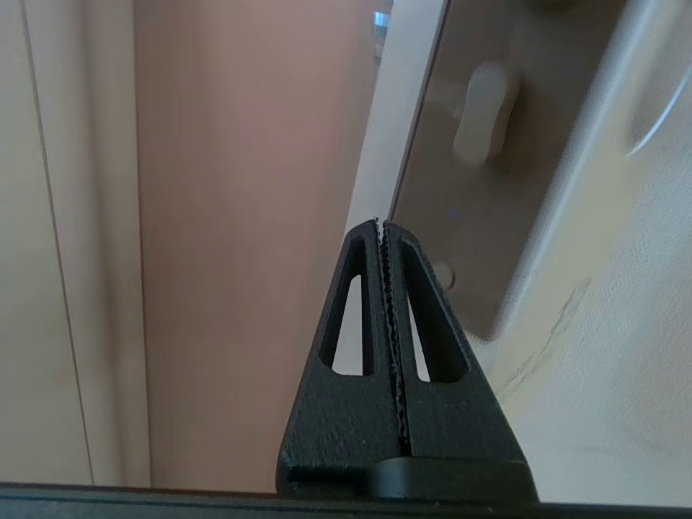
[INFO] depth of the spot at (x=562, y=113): 16.3 centimeters
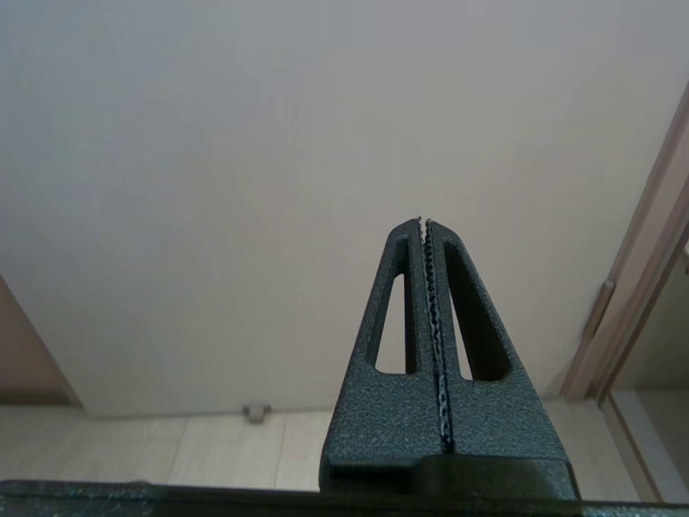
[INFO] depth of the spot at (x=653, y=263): 66.9 centimeters
